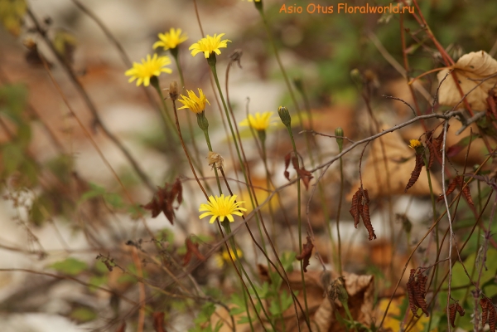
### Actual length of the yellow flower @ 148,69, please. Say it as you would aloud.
One inch

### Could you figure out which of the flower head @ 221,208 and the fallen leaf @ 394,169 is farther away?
The fallen leaf

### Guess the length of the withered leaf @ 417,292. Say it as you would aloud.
One inch

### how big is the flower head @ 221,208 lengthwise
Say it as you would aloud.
One inch

